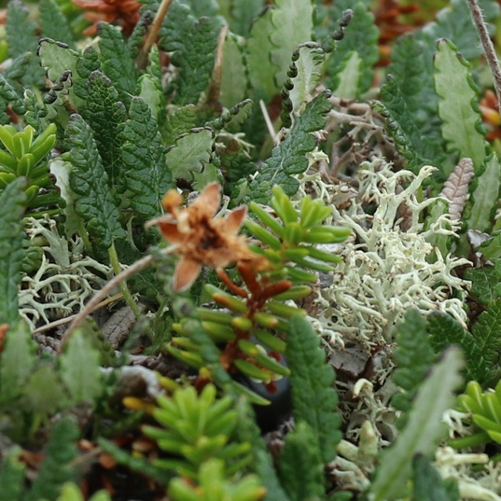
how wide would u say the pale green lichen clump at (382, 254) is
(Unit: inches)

1.1 inches

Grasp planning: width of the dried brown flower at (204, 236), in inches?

0.6 inches

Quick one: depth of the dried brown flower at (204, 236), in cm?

22.7 centimetres

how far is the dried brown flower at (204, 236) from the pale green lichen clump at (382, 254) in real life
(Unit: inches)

1.8 inches

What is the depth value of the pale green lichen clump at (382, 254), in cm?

26.6 centimetres

